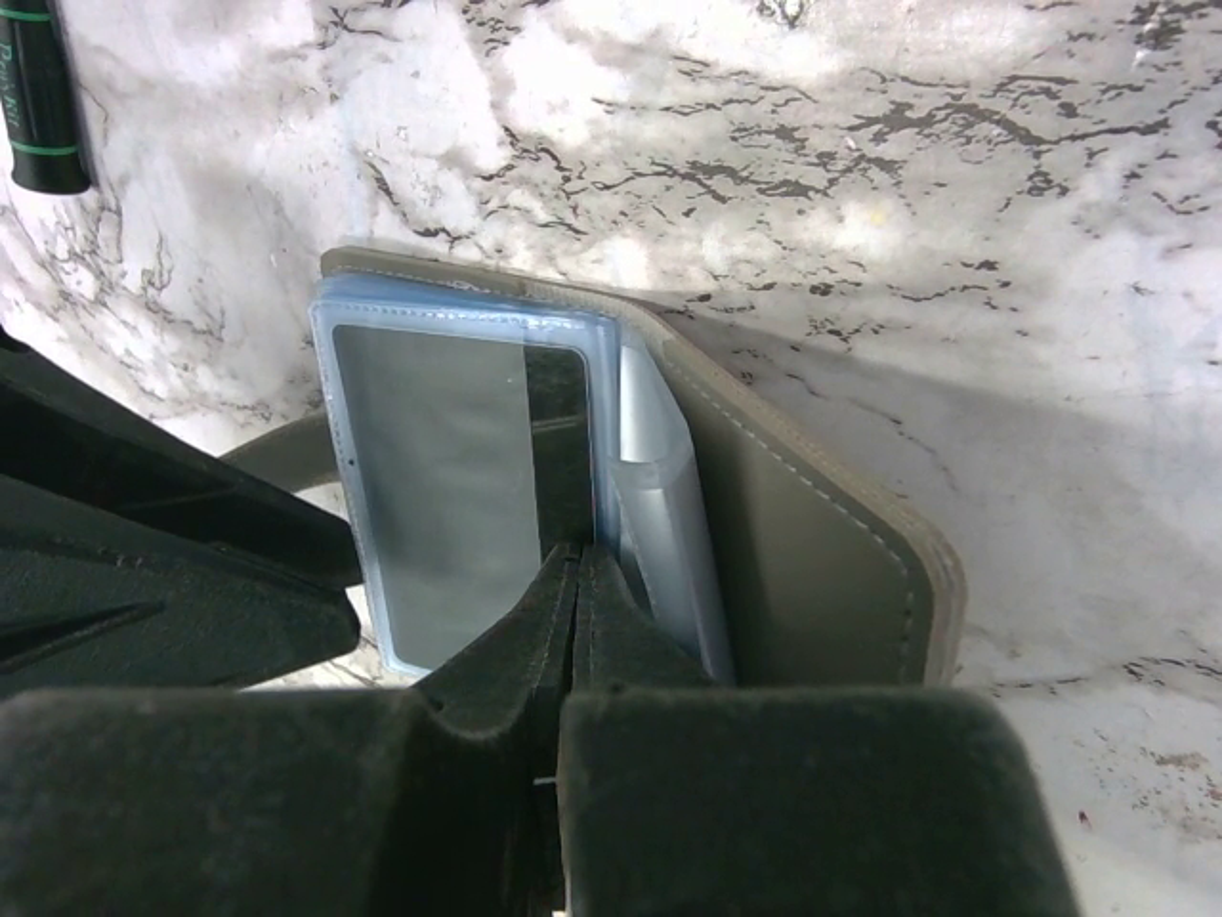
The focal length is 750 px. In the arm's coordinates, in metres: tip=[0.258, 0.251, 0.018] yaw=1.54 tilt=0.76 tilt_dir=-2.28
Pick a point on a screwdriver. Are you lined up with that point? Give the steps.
Screwdriver: pixel (35, 85)
Going straight down, the gripper lands at: (609, 547)
Gap right in the picture ≈ -0.189 m
Gap up in the picture ≈ 0.093 m
Picture right, in the arm's axes = (cos(yaw), sin(yaw)) = (cos(1.54), sin(1.54)) = (0.031, 1.000)
Picture up, in the arm's axes = (-sin(yaw), cos(yaw)) = (-1.000, 0.031)
Move = gap right × picture right + gap up × picture up = -0.189 × (0.031, 1.000) + 0.093 × (-1.000, 0.031) = (-0.099, -0.186) m
Target = tip + move = (0.258, 0.251) + (-0.099, -0.186) = (0.159, 0.065) m
Distance to move = √((-0.099)² + (-0.186)²) = 0.211 m
Lined up (within 0.02 m)? 0.211 ≥ 0.02, so no
